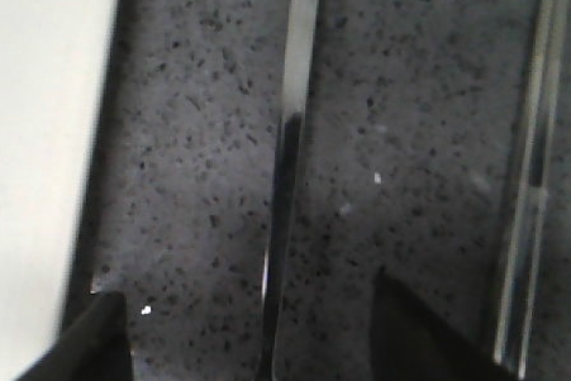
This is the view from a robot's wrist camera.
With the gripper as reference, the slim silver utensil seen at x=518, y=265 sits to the right.
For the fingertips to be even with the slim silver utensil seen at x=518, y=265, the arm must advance 5.4 centimeters.
